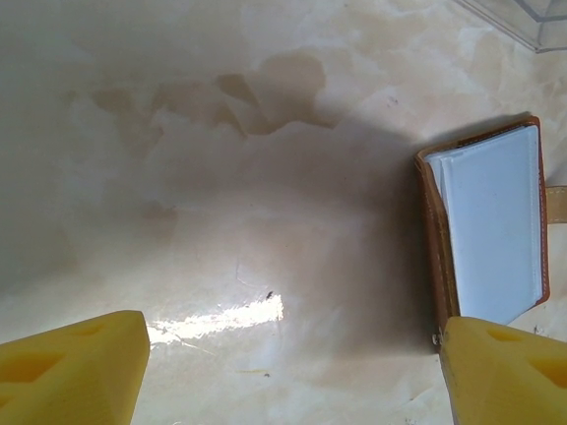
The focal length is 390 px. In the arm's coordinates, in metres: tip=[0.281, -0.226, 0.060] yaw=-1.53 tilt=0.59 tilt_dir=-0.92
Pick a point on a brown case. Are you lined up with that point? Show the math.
Brown case: pixel (435, 217)
Going straight down, the gripper lands at: (230, 275)
Gap right in the image ≈ 0.086 m
Gap up in the image ≈ 0.016 m
Image right, in the arm's axes = (cos(yaw), sin(yaw)) = (cos(-1.53), sin(-1.53)) = (0.041, -0.999)
Image up, in the arm's axes = (-sin(yaw), cos(yaw)) = (0.999, 0.041)
Move = gap right · image right + gap up · image up = 0.086 · (0.041, -0.999) + 0.016 · (0.999, 0.041) = (0.020, -0.085) m
Goal = tip + move = (0.281, -0.226) + (0.020, -0.085) = (0.301, -0.311) m
Length of the move = √(0.020² + (-0.085)²) = 0.087 m
Lined up (within 0.02 m)? 0.087 ≥ 0.02, so no
